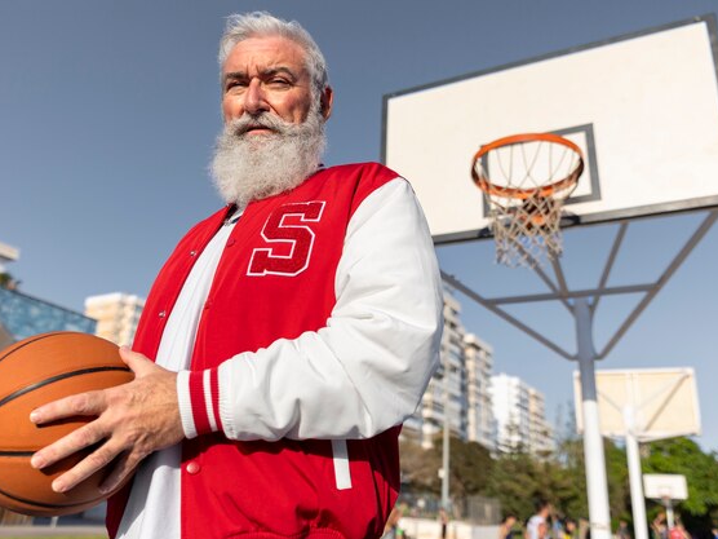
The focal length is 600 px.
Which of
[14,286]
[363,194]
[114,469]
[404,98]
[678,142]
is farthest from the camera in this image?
[14,286]

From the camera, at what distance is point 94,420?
1158 mm

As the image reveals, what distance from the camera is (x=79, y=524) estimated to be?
25.5 meters

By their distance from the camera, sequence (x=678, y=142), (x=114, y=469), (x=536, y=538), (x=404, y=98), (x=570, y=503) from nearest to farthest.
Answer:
(x=114, y=469) < (x=678, y=142) < (x=404, y=98) < (x=536, y=538) < (x=570, y=503)

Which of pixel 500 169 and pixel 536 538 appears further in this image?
pixel 536 538

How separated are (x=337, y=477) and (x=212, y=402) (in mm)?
328

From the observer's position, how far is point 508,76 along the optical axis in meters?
7.76

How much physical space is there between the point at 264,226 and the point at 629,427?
12.7 m

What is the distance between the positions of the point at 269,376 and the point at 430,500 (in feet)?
158

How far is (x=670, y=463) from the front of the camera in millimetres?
37719

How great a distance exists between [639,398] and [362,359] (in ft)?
47.3

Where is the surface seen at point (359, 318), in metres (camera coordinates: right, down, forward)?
(0.00, 0.10, 1.25)

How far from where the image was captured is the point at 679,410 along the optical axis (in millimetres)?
13400

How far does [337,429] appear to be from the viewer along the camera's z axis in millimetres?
1186

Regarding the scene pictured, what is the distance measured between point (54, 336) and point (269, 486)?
656 millimetres

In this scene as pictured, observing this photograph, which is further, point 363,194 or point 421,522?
point 421,522

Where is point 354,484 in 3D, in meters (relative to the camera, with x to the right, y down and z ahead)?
(-0.01, 0.47, 1.31)

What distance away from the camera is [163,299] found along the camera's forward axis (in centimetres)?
175

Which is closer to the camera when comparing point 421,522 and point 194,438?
point 194,438

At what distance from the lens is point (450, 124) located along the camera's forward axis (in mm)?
7877

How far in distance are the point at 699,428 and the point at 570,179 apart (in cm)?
887

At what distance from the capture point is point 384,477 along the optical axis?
1.45 meters

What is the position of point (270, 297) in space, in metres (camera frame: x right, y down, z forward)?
(-0.22, 0.07, 1.45)
